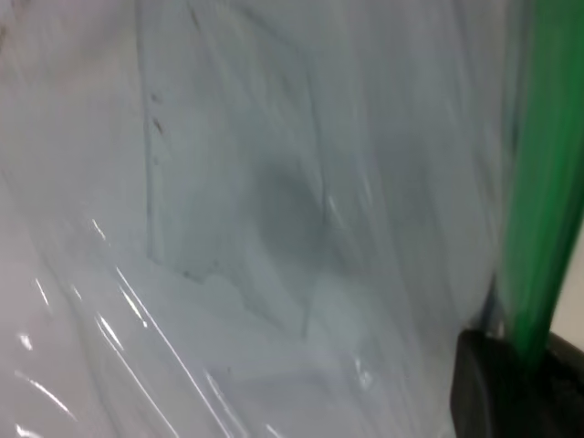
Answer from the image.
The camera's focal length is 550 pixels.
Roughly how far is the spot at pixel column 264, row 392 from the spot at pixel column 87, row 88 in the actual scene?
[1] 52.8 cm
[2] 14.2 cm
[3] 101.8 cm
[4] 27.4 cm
2
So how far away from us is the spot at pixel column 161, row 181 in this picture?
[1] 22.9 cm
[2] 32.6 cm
1
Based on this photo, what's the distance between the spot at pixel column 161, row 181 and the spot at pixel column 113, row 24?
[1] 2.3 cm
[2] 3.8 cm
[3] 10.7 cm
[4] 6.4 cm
4
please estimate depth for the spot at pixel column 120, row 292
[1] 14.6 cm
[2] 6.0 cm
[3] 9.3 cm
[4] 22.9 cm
4
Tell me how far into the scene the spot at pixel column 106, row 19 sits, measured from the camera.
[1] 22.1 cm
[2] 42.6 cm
1
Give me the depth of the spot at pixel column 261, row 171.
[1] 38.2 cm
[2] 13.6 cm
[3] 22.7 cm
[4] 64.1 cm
3
